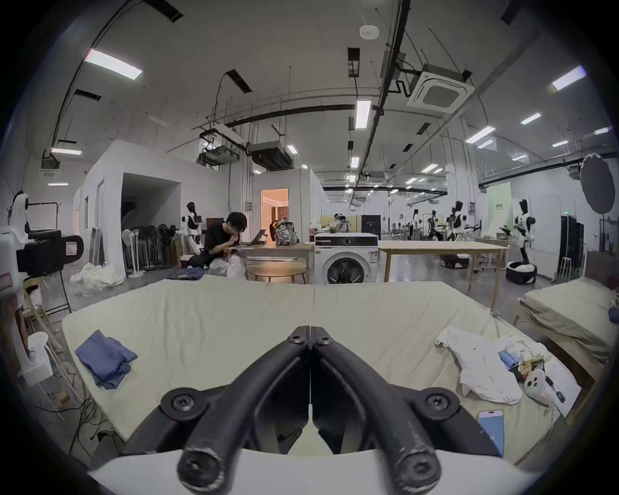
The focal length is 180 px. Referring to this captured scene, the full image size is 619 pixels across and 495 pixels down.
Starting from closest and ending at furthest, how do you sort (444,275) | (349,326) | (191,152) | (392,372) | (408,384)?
1. (408,384)
2. (392,372)
3. (349,326)
4. (444,275)
5. (191,152)

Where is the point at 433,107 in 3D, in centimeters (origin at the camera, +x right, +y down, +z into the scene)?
(237.9, -269.3, 228.0)

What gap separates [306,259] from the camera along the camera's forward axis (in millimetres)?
1890

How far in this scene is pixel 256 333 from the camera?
0.605 m

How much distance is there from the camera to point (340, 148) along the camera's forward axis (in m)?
7.910

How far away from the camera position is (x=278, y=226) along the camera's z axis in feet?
6.673

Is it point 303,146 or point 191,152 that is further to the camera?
point 303,146

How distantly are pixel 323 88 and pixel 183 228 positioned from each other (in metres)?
5.543

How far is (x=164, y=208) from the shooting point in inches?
176.87

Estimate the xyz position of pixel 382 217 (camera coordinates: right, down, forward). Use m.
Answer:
(3.334, -1.367, 7.845)

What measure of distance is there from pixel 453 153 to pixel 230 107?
815.8 cm

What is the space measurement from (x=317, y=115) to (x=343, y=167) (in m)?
2.859

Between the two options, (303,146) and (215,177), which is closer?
(215,177)

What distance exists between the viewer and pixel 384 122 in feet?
19.754

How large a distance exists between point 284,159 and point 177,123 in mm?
5037

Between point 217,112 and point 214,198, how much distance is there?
326.1 cm

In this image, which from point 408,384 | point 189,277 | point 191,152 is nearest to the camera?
point 408,384

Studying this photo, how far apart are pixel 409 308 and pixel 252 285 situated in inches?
36.41

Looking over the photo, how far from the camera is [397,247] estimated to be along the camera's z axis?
1630 mm

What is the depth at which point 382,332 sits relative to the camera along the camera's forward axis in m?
0.578

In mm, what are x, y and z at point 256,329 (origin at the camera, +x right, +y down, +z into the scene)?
(-201, 307, 629)

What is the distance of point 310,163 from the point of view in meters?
8.492
